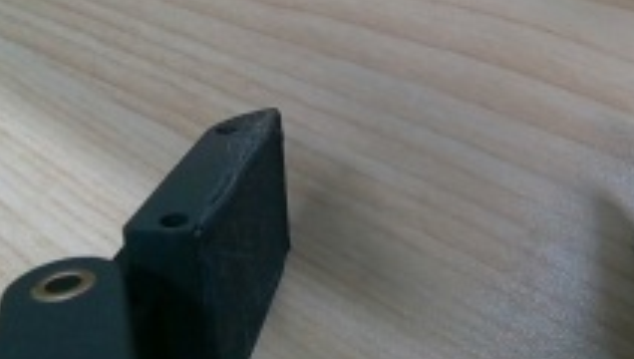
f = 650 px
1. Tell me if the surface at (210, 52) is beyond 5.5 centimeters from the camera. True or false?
true
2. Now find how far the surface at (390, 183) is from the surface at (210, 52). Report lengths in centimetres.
~4.5 centimeters
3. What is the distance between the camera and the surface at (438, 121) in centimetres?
~11.5 centimeters
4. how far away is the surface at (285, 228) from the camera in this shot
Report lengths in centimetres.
~10.6 centimeters
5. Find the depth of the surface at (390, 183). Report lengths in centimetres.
~11.1 centimeters
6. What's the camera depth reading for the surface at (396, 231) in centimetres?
~10.8 centimeters
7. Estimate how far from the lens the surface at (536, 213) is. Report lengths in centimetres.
~10.5 centimeters
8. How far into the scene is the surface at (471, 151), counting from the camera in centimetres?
~11.2 centimeters
